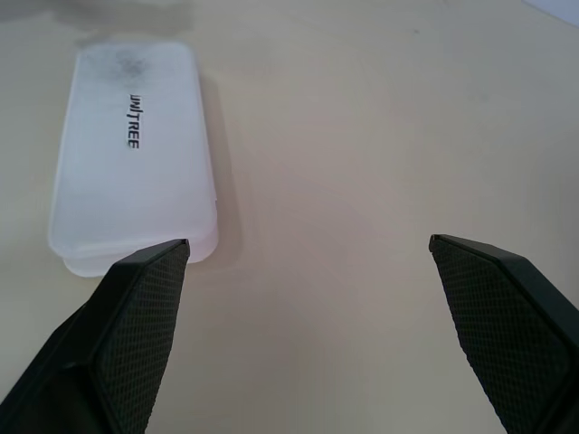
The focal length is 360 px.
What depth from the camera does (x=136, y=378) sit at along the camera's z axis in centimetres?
6.6

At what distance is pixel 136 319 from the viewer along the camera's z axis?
0.066m

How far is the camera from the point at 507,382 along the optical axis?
68 mm

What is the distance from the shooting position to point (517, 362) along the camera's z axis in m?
0.065

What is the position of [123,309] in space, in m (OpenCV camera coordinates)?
(-0.028, 0.016, 0.062)

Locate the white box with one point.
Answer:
[131,163]

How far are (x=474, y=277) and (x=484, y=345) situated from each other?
0.015m

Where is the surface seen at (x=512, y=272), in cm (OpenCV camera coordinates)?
(4.5, 1.1, 6.9)

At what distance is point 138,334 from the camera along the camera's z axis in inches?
2.64

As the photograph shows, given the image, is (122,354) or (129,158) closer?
(122,354)

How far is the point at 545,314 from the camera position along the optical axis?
2.37 inches

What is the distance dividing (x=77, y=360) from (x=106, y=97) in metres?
0.216

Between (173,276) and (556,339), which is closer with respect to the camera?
(556,339)

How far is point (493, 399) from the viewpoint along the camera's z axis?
0.237ft

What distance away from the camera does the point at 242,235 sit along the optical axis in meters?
0.210

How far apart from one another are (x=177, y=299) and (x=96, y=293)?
30 mm

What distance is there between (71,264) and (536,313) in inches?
7.35

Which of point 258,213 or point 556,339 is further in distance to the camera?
point 258,213
